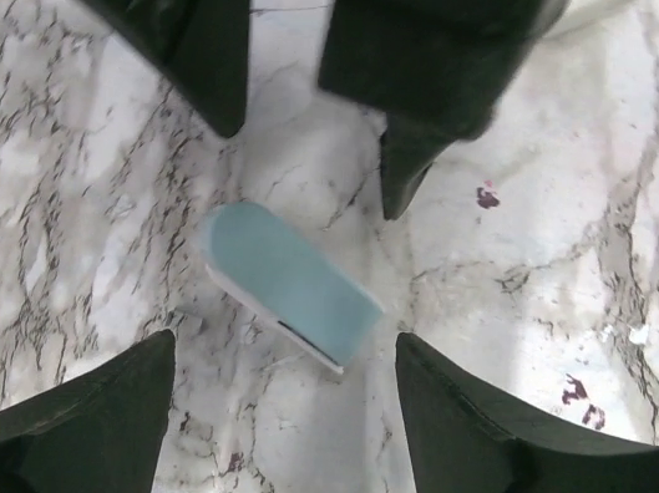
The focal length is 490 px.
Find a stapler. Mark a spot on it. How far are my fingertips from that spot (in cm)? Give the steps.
Where the fingertips would meet: pixel (284, 344), depth ≈ 14.9 cm
Stapler: pixel (292, 283), depth ≈ 14.3 cm
Ahead = object depth − fingertip depth = 14.3 − 14.9 = -0.6 cm
Right of the fingertips ≈ 0.2 cm
Down from the fingertips ≈ -1.9 cm
Straight-line distance = √(ahead² + right² + down²) = √((-0.6)² + 0.2² + (-1.9)²) = 2.0 cm
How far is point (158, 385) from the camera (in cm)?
13.2
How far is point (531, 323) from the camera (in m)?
0.183
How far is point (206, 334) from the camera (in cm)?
17.9
